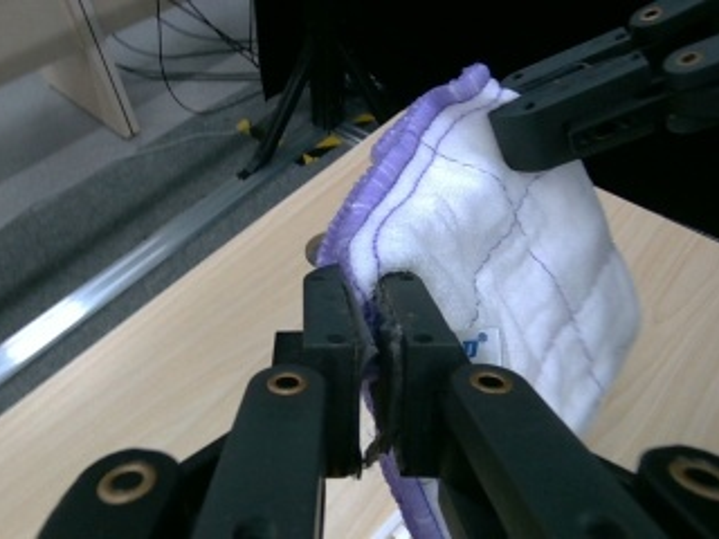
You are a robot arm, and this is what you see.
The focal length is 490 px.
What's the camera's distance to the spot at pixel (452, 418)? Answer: Maybe 7.0 cm.
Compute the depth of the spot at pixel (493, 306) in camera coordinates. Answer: About 14.2 cm from the camera.
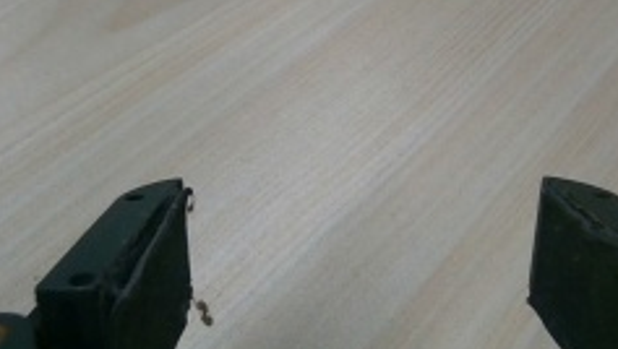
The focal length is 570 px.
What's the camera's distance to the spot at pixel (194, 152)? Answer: Maybe 17.3 cm.
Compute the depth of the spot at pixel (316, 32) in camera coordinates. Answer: About 20.2 cm from the camera.
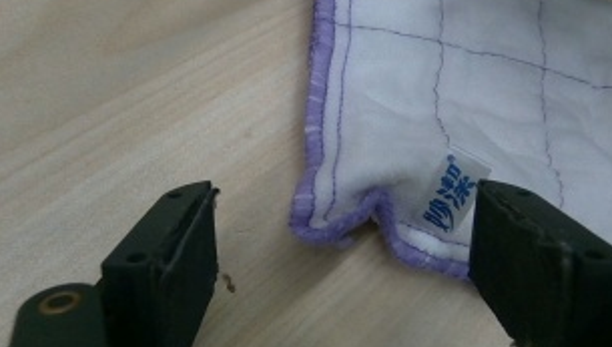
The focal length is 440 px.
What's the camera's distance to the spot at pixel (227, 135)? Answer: Maybe 13.6 cm.
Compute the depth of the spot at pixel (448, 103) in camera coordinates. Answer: About 15.4 cm from the camera.
